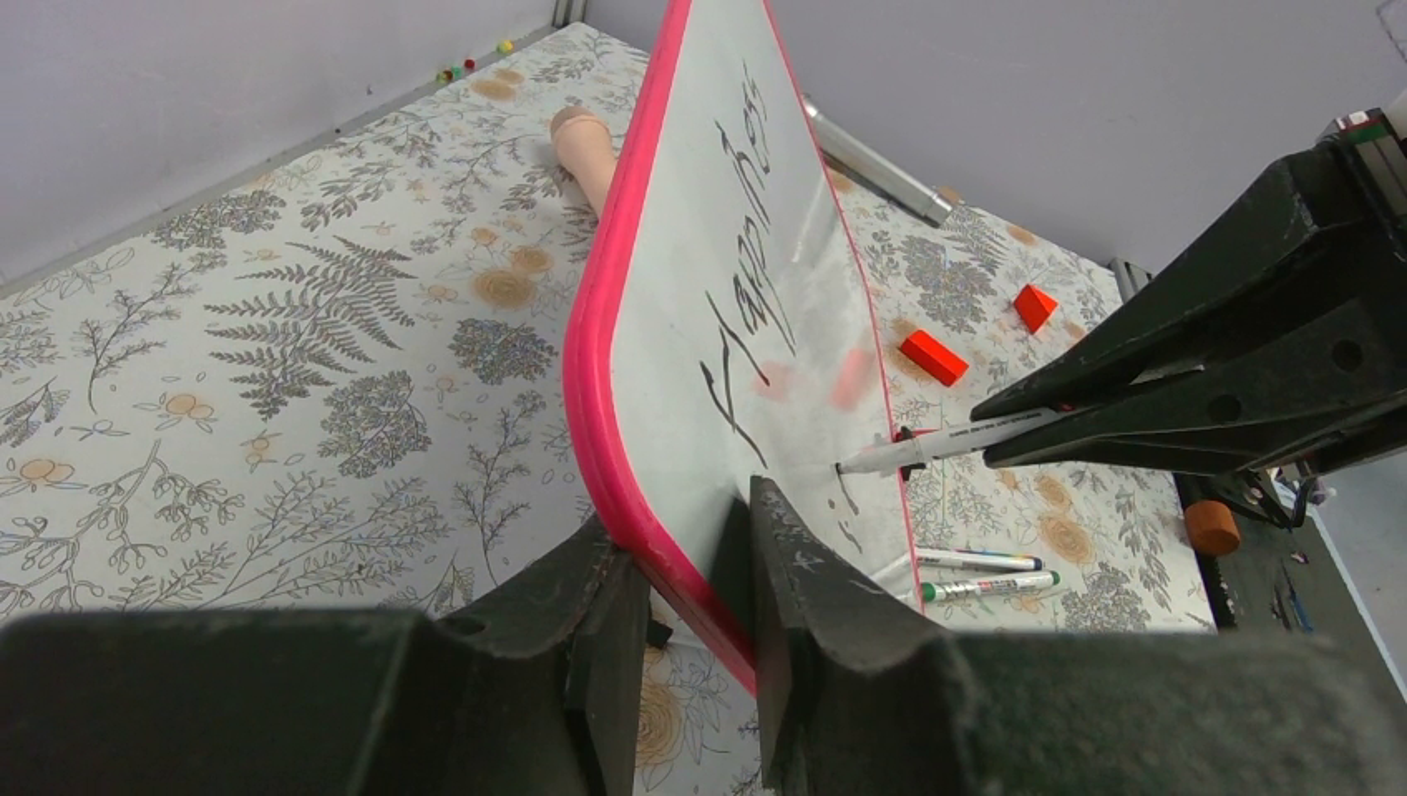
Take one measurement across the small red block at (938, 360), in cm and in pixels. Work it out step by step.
Physical span ≈ 5.2 cm
Endpoints: (907, 337), (960, 377)
Span in pixels = √((960 - 907)² + (377 - 337)²) = 66 px
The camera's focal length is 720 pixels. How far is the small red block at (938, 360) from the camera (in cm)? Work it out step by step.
Distance from the camera = focal length × physical span / span in pixels = 720 × 5.2 / 66 = 56.7 cm
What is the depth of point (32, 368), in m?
0.327
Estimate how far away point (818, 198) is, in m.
0.355
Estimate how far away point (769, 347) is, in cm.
20.7
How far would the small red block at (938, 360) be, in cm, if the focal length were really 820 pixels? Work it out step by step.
Distance from the camera = focal length × physical span / span in pixels = 820 × 5.2 / 66 = 64.6 cm
